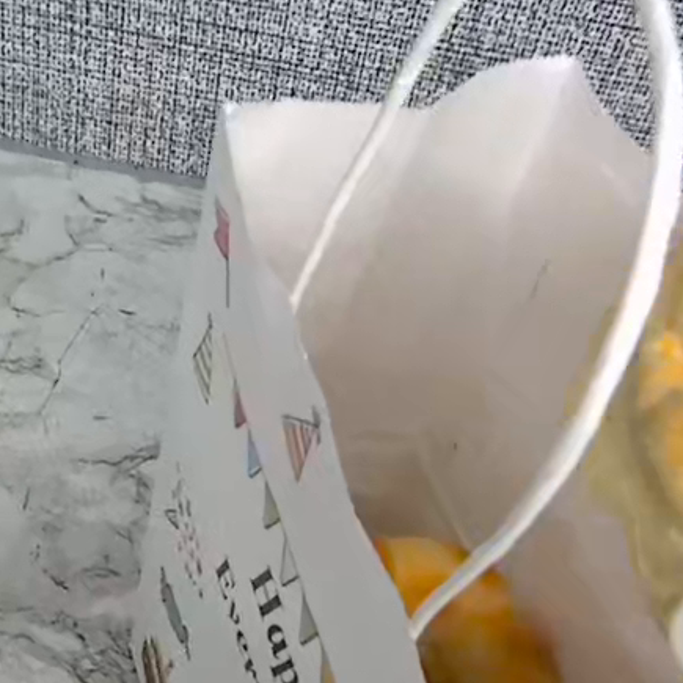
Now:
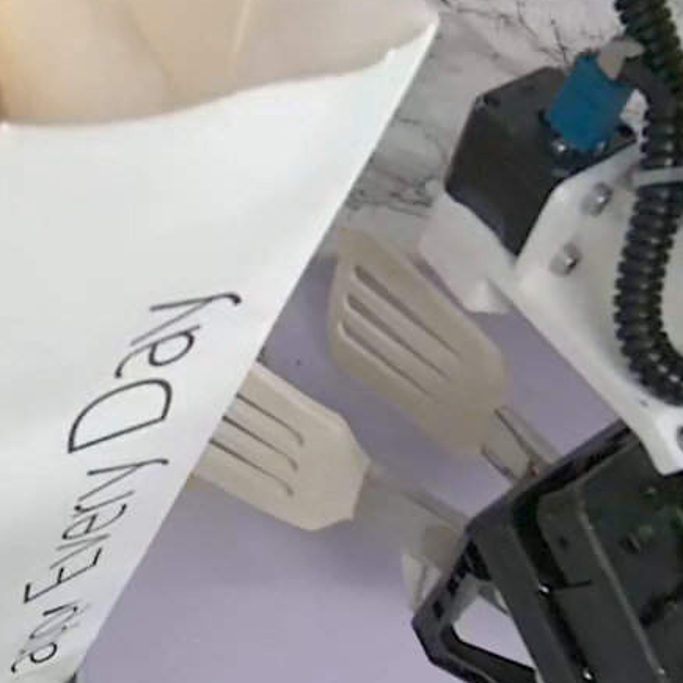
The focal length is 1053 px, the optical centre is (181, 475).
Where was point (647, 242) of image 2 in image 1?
moved
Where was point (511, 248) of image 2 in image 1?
moved
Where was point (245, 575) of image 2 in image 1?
out of view
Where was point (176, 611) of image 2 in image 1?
out of view
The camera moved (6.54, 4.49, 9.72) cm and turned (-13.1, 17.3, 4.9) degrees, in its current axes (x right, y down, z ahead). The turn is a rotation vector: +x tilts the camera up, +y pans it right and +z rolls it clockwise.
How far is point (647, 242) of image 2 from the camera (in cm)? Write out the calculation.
In image 1: it moved, so can't triangulate
Depth by eye ≈ 22.7 cm
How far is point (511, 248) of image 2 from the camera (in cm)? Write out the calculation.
In image 1: it moved, so can't triangulate
Depth by eye ≈ 25.1 cm
